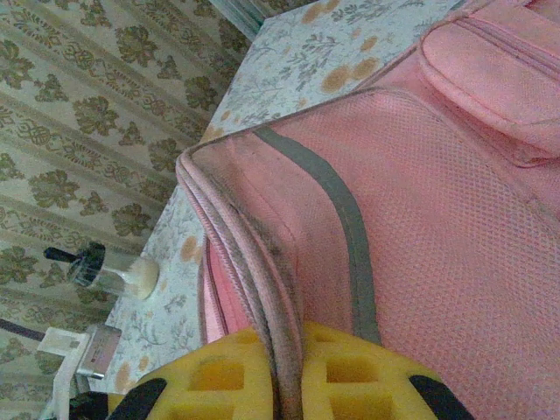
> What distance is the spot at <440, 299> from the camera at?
14.2 centimeters
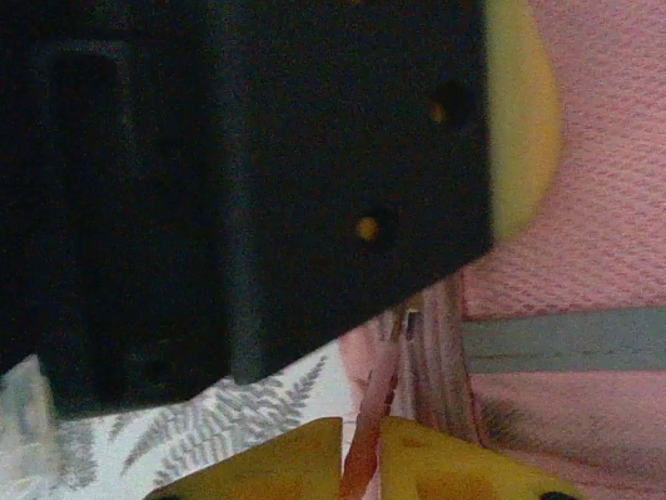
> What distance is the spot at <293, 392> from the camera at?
19.2 centimeters
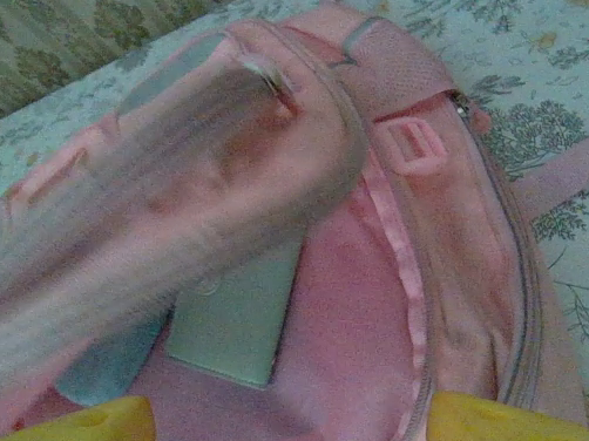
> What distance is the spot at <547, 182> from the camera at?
27.7 centimeters
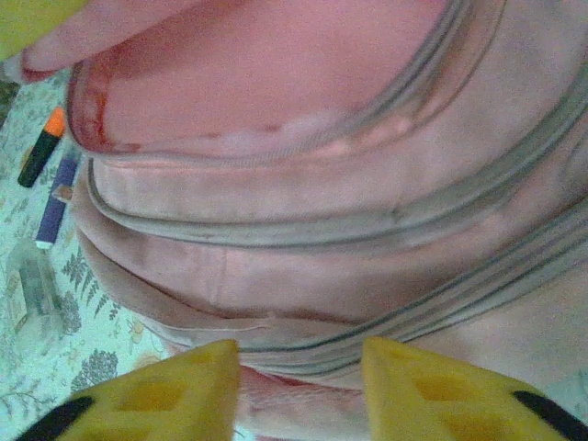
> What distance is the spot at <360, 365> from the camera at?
11.9 centimeters
